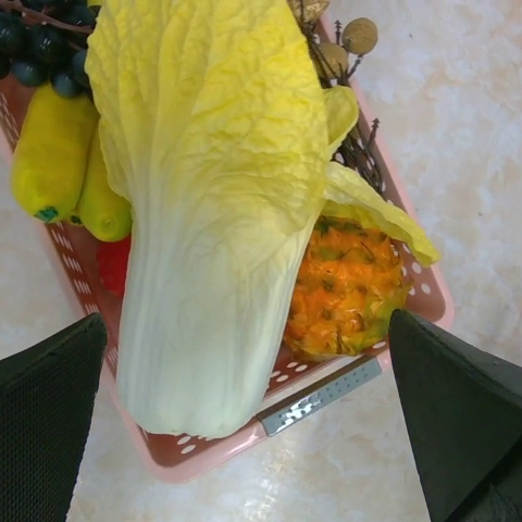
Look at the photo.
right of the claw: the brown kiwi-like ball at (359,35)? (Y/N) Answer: Y
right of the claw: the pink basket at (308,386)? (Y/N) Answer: Y
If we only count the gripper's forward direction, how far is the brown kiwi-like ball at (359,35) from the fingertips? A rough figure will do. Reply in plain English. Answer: I'd say 21 cm.
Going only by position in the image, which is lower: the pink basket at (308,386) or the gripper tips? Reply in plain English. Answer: In the image, the pink basket at (308,386) appears lower than the gripper tips.
